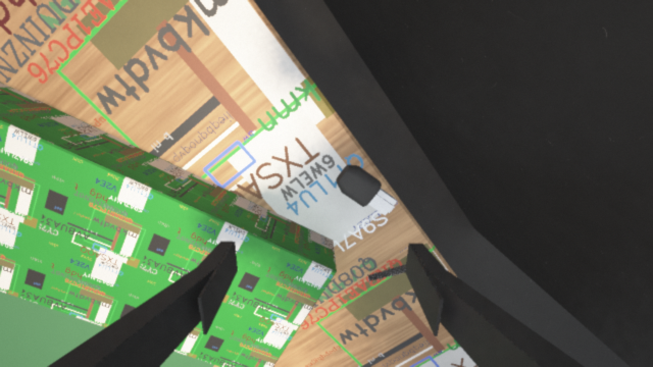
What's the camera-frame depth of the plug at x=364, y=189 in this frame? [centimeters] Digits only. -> 16.1
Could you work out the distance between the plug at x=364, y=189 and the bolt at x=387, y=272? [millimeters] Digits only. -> 68
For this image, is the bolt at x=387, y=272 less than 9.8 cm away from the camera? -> No
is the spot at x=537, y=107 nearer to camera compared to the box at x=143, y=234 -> No
